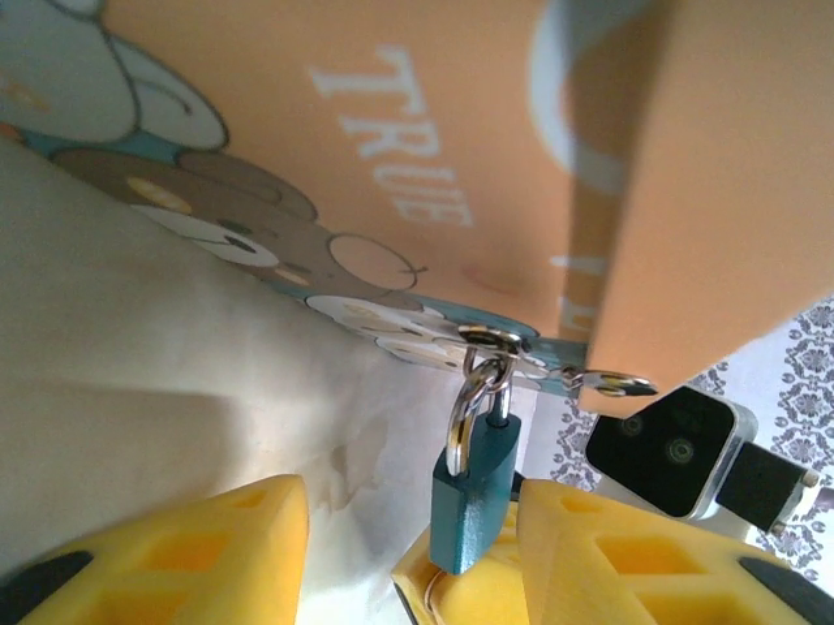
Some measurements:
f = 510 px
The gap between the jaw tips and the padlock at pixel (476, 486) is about 1.2 cm.
